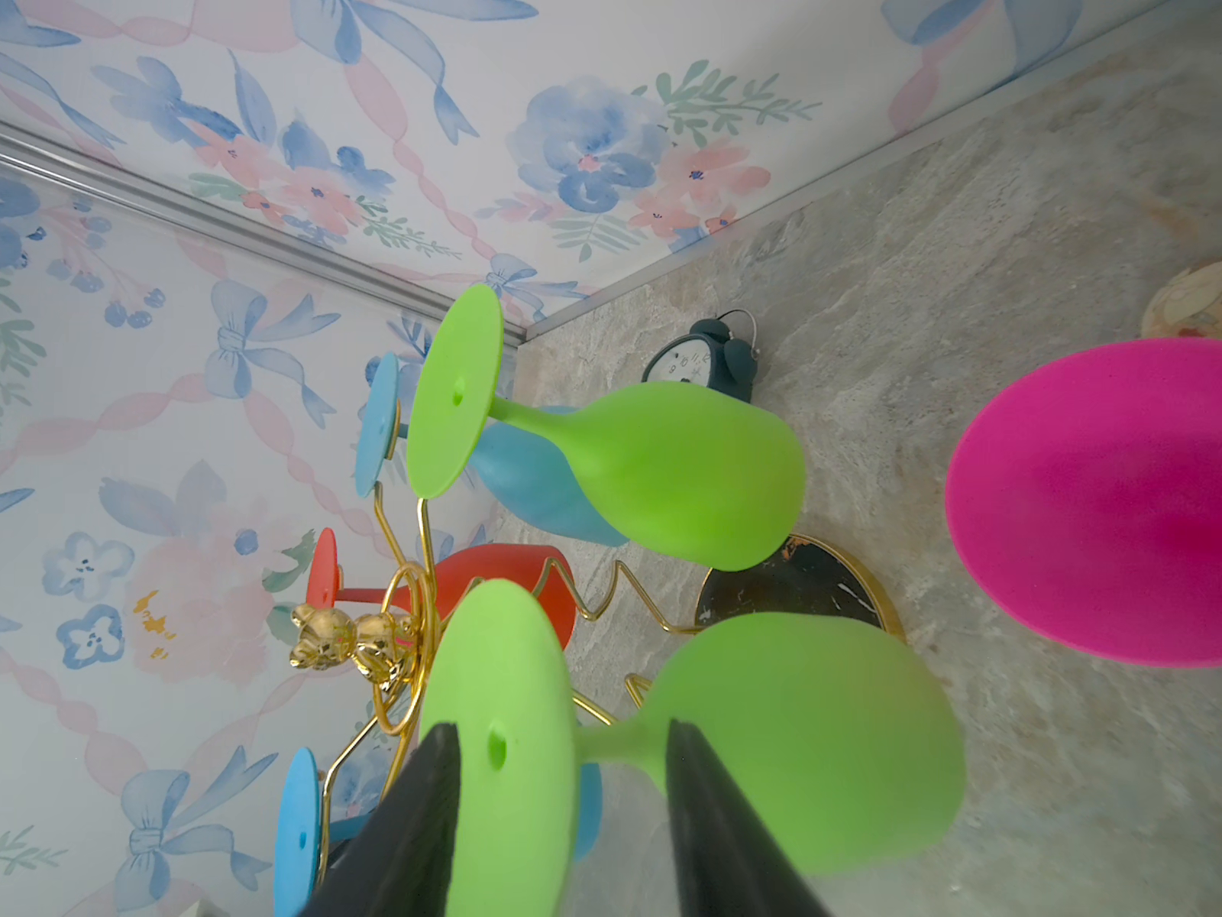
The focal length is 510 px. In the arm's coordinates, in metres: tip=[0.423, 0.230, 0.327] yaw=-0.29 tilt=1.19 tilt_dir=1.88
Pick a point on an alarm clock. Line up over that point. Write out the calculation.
Alarm clock: pixel (700, 361)
Spot straight below the gripper: (579, 750)
Gap right in the image ≈ -0.143 m (measured parallel to the ground, though from here the point appears right of the landing spot)
Gap up in the image ≈ 0.254 m
Image right, in the arm's axes = (cos(yaw), sin(yaw)) = (cos(-0.29), sin(-0.29)) = (0.958, -0.286)
Image up, in the arm's axes = (-sin(yaw), cos(yaw)) = (0.286, 0.958)
Move = gap right · image right + gap up · image up = -0.143 · (0.958, -0.286) + 0.254 · (0.286, 0.958) = (-0.064, 0.284) m
New position = tip + move = (0.423, 0.230) + (-0.064, 0.284) = (0.359, 0.514) m
Length of the move = √((-0.064)² + 0.284²) = 0.291 m
Lined up before the move (within 0.02 m)? 0.291 ≥ 0.02, so no
